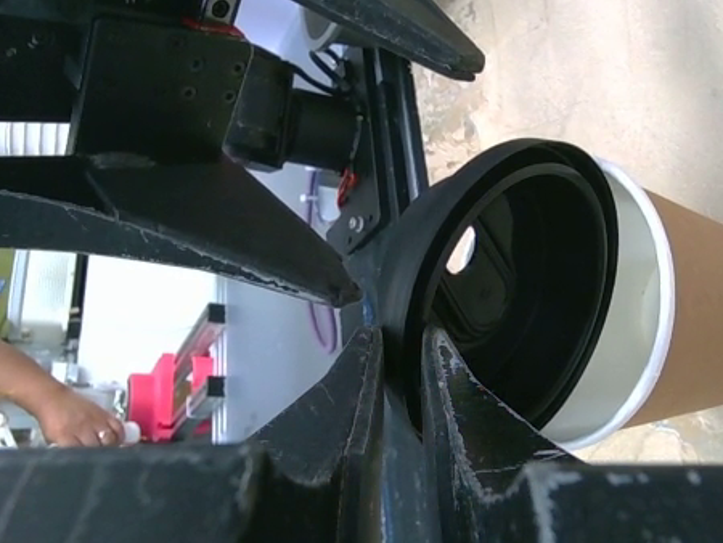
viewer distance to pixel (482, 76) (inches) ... 15.7
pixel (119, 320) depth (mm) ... 2442
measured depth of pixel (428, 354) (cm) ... 12.3
